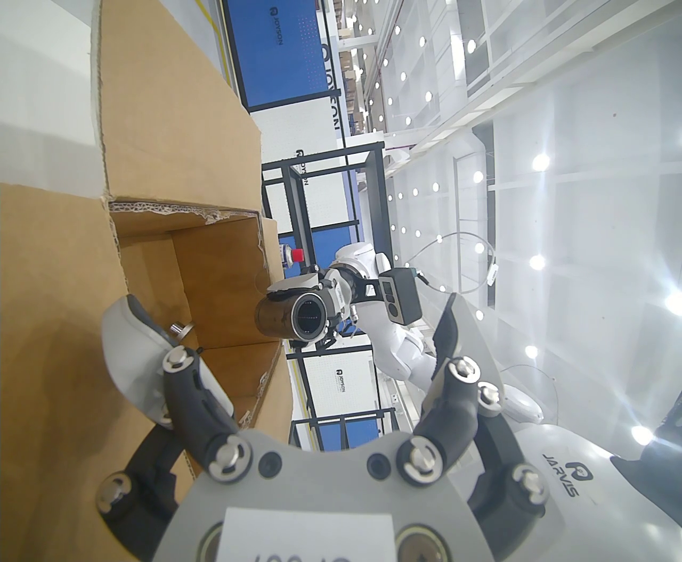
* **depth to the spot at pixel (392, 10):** 167.1 in
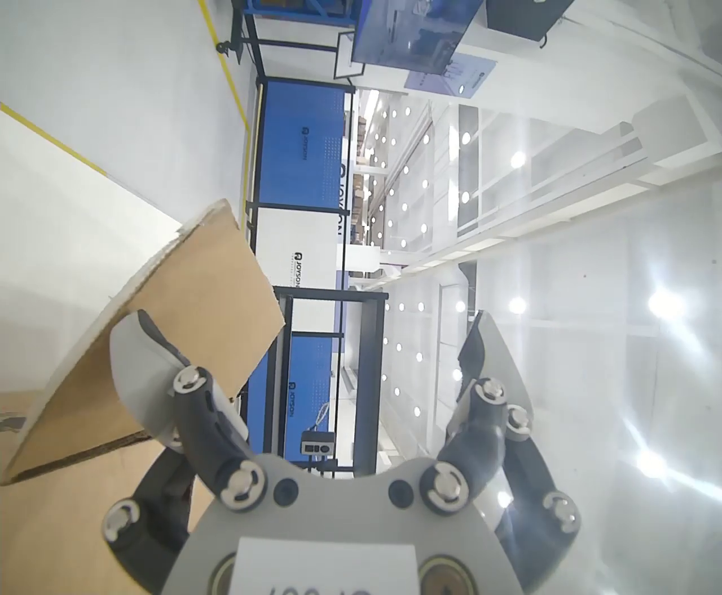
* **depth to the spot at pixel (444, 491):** 2.2 in
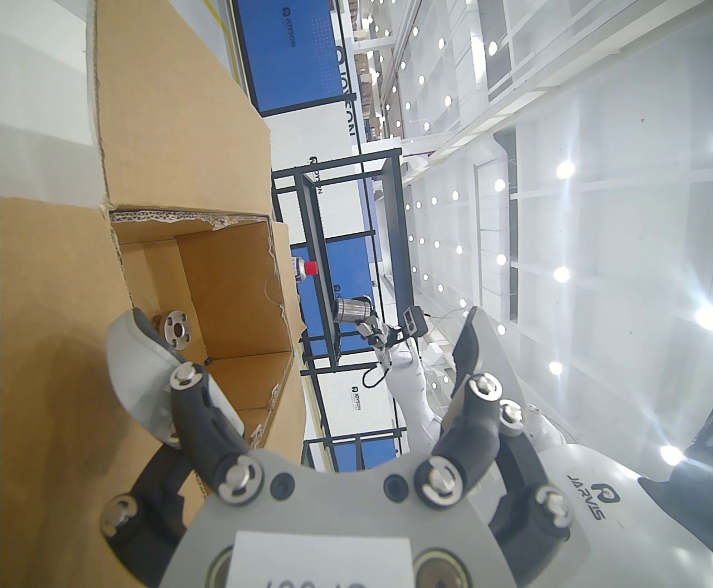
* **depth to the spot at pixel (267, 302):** 17.4 in
